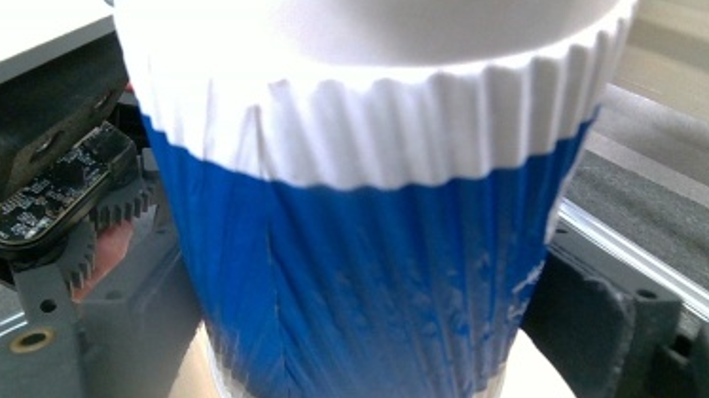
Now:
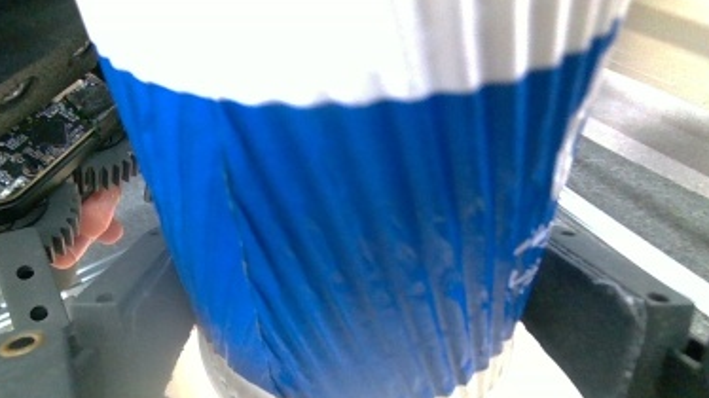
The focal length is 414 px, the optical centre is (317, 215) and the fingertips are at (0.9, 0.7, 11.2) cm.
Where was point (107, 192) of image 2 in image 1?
[120, 228]
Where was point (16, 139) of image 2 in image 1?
[39, 183]
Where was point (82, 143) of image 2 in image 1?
[98, 184]
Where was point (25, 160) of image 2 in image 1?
[48, 202]
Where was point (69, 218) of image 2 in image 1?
[86, 254]
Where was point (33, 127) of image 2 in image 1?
[54, 172]
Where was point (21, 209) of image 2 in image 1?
[44, 247]
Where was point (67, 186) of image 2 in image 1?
[84, 224]
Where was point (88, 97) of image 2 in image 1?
[103, 142]
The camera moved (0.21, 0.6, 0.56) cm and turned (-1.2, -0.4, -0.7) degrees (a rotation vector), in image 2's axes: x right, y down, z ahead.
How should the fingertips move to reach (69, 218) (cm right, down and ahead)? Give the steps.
Match in image 1: (86, 254)
Lens distortion: small
Corrected for the turn = (86, 254) rotated by (1.2, 0.4, 0.7) degrees = (90, 242)
Shift in y = 242 - 218 = 24 px
Pixels from centre = 242 - 215 = 27 px
Depth = (focal length * move down - pixels from centre * move ahead) / shift = (414 * 0.6 - 27 * 0.56) / 24 = (248.4 - 15.12) / 24 = 233.28 / 24 = 9.7 cm
Right of the camera = (x - centre x) * depth / focal length = (69 - 317) * 9.7 / 414 = -5.8 cm
Down from the camera = (y - centre y) * depth / focal length = (218 - 215) * 9.7 / 414 = 0.1 cm
Offset = (right, down, depth) - fingertips = (-5.8, 0.1, 9.7) - (0.9, 0.7, 11.2) = (-6.7, -0.6, -1.5) cm
If I closed now, would that point be between the fingertips? no
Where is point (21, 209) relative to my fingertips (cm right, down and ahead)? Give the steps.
Match in image 1: (44, 247)
Lens distortion: small
Corrected for the turn = (44, 247) rotated by (1.2, 0.4, 0.7) degrees = (48, 235)
Shift in x = 48 - 21 = 27 px
Pixels from centre = 48 - 317 = -269 px
Depth = (focal length * move right - pixels from centre * move ahead) / shift = (414 * 0.21 - (-269) * 0.56) / 27 = (86.94 - (-150.64)) / 27 = 237.58 / 27 = 8.8 cm
Right of the camera = (x - centre x) * depth / focal length = (21 - 317) * 8.8 / 414 = -6.3 cm
Down from the camera = (y - centre y) * depth / focal length = (209 - 215) * 8.8 / 414 = -0.1 cm
Offset = (right, down, depth) - fingertips = (-6.3, -0.1, 8.8) - (0.9, 0.7, 11.2) = (-7.2, -0.8, -2.4) cm
If I closed now, would that point be between the fingertips? no
